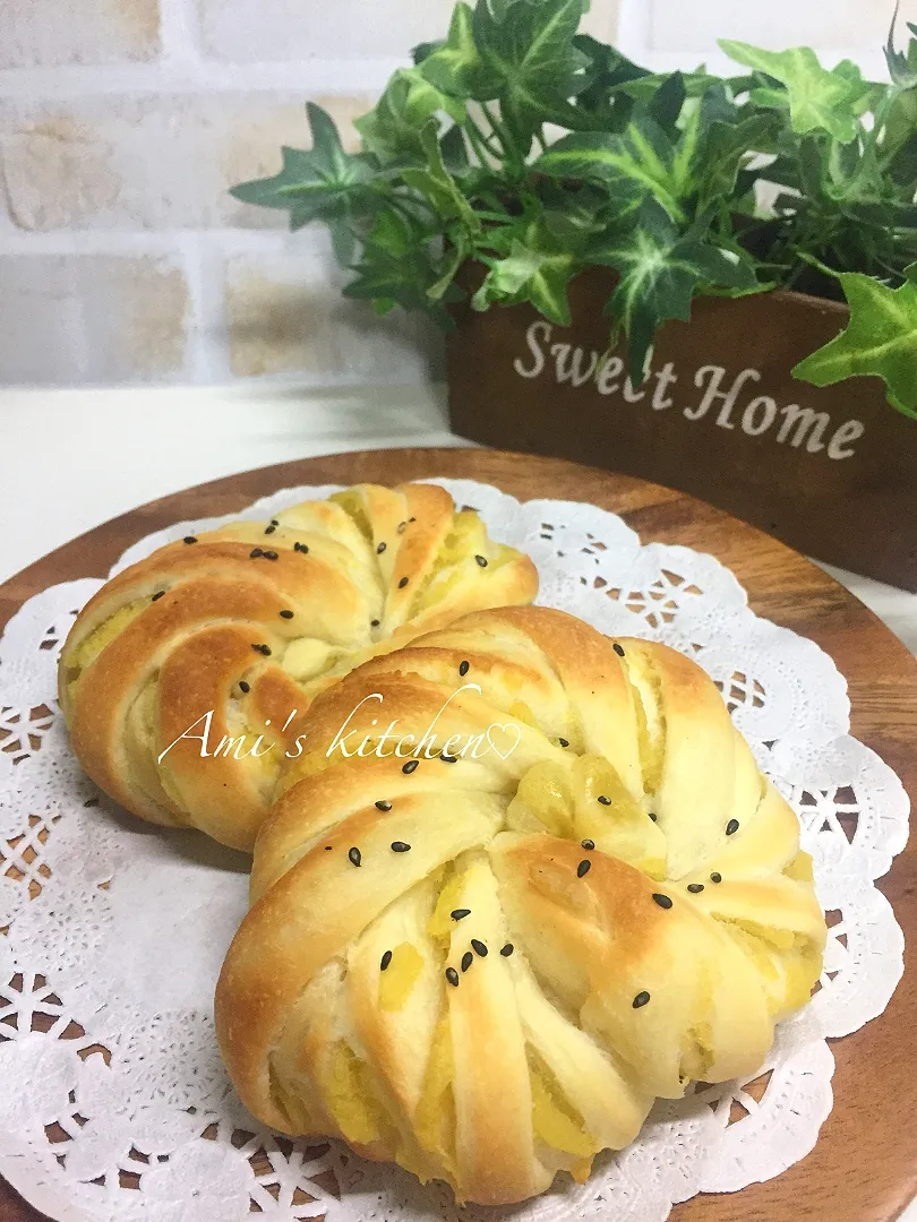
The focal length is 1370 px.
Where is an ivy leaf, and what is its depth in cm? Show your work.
Position in the image: (659, 277)
Edge pixels: (628, 362), (691, 232)
Size in pixels = sqrt((691 - 628)**2 + (362 - 232)**2) = 144 px
Actual size ~ 3.7 cm
Depth = focal length * actual size / size in pixels = 1370 * 3.7 / 144 = 35.2 cm
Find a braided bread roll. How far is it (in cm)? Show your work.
Position in the image: (515, 905)
Edge pixels: (256, 1111), (735, 730)
Size in pixels = sqrt((735 - 256)**2 + (1111 - 730)**2) = 612 px
Actual size ~ 11.2 cm
Depth = focal length * actual size / size in pixels = 1370 * 11.2 / 612 = 25.1 cm
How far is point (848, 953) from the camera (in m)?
0.279
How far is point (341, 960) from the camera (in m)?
0.248
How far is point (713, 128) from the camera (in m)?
0.347
